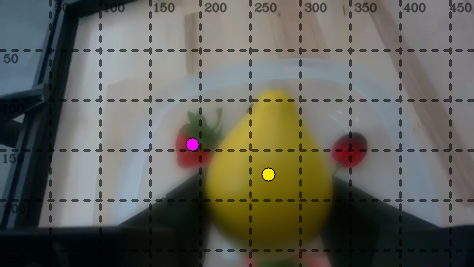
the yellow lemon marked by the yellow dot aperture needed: 4.3 centimetres
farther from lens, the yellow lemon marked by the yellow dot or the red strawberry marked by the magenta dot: The red strawberry
